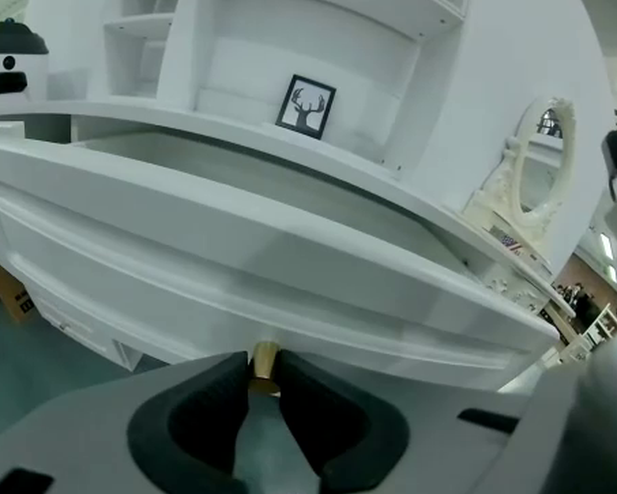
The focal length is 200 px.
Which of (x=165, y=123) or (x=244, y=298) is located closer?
(x=244, y=298)

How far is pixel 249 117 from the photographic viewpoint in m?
0.652

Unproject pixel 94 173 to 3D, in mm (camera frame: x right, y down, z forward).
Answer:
(-115, -43, 73)

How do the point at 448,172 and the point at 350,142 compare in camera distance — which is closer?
the point at 350,142

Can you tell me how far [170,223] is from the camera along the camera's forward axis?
90 mm

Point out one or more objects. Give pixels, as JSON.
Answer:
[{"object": "brass knob", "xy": [264, 355]}]

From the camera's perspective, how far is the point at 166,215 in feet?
0.289

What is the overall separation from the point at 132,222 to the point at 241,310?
8.0 cm

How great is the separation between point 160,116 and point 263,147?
110mm

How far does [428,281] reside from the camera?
11.8cm

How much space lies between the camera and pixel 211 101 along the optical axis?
609mm

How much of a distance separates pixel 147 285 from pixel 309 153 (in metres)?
0.169

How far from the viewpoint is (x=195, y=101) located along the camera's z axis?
22.95 inches

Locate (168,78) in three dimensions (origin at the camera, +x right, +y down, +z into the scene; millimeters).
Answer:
(-359, -481, 394)

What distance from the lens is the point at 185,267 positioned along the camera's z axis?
102 millimetres

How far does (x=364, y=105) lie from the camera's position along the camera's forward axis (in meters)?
0.676

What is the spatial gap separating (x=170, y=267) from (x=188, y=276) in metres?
0.012

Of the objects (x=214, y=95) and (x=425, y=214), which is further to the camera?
(x=214, y=95)
